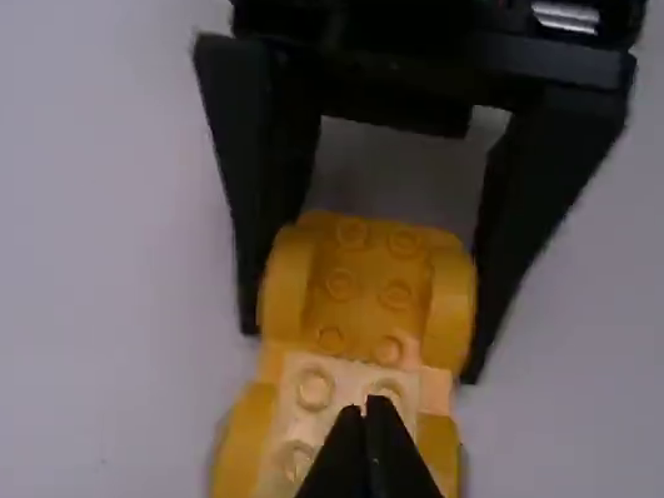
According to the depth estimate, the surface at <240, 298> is 145 mm from the camera.
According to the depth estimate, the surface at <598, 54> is 101 mm from the camera.
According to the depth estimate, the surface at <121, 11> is 227 mm from the camera.
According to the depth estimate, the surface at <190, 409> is 149 mm from the camera.
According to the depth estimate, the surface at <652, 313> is 158 mm from the camera.
